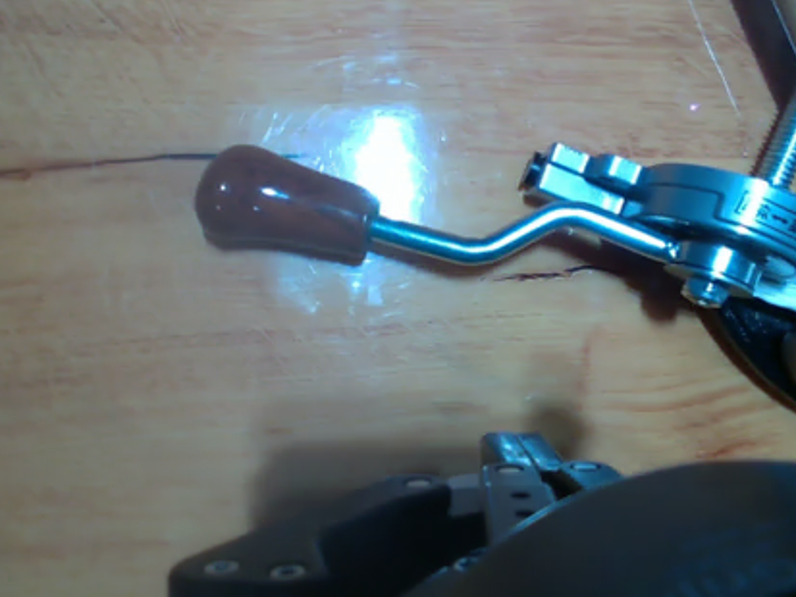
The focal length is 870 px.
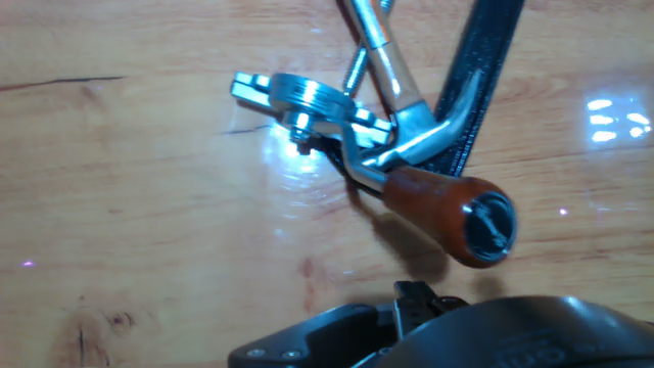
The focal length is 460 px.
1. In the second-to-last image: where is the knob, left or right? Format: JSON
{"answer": "left"}
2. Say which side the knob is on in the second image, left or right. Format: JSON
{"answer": "right"}
